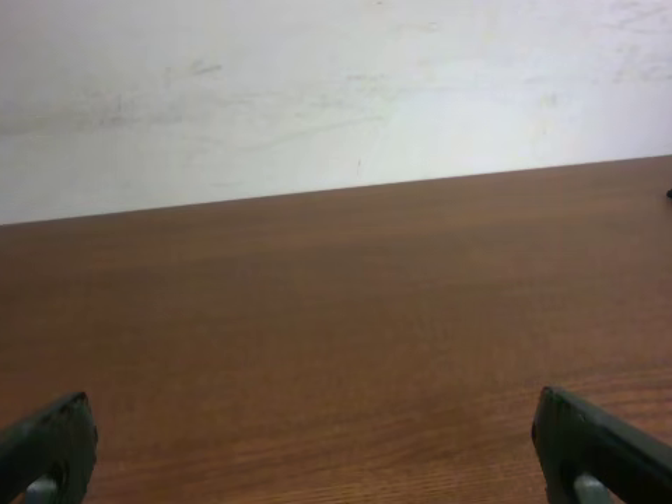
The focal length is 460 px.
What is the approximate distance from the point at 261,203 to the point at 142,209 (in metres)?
0.16

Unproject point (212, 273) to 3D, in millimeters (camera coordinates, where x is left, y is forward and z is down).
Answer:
(128, 463, 22)

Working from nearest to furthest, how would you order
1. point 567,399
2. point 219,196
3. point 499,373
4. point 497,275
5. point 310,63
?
point 567,399, point 499,373, point 497,275, point 310,63, point 219,196

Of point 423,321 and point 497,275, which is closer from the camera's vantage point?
point 423,321

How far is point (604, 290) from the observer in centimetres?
41.2

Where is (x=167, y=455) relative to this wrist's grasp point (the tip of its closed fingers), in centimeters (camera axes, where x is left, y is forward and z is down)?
(10.1, 18.5, 9.4)

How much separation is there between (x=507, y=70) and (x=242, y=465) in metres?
0.56

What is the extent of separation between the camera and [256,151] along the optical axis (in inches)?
23.29

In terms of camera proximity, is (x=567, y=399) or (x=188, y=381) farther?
(x=188, y=381)

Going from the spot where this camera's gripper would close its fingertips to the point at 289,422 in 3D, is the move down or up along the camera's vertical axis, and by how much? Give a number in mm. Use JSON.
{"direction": "down", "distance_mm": 79}

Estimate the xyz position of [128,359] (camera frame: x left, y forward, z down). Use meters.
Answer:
(0.167, 0.358, 0.086)

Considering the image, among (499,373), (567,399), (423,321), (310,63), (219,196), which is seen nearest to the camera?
(567,399)

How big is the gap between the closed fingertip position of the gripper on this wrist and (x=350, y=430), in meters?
0.21

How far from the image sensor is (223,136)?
57.6cm

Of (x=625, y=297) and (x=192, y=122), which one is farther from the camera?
(x=192, y=122)

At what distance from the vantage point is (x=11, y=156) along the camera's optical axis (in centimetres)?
54.4

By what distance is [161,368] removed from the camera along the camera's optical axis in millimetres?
347

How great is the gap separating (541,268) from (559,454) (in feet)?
1.29

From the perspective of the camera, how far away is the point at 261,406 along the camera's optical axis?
1.023 feet

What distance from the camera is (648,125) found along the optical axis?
0.67 m

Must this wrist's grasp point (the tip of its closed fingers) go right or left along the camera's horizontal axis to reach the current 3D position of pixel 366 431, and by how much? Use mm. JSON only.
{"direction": "right", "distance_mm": 24}

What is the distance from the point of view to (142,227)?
22.00 inches

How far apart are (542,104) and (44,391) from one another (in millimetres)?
654

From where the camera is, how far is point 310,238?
1.694ft

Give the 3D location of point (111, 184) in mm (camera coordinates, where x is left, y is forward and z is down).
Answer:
(294, 581, -89)

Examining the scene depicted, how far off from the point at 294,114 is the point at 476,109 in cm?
24.3

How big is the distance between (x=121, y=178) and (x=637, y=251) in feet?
1.98
